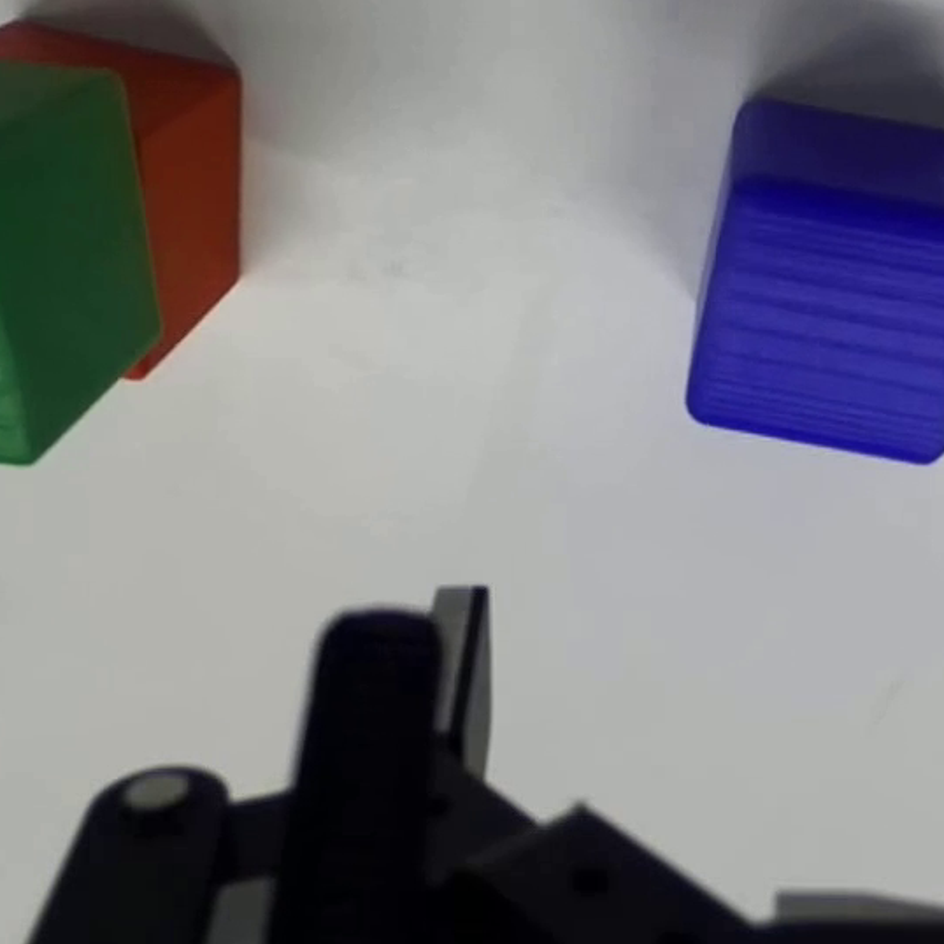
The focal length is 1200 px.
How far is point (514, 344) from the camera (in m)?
0.278
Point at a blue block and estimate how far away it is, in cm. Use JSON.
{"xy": [871, 236], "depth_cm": 20.1}
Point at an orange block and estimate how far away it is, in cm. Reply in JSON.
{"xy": [185, 92], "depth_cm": 23.6}
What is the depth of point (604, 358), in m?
0.277
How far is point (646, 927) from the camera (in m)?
0.086
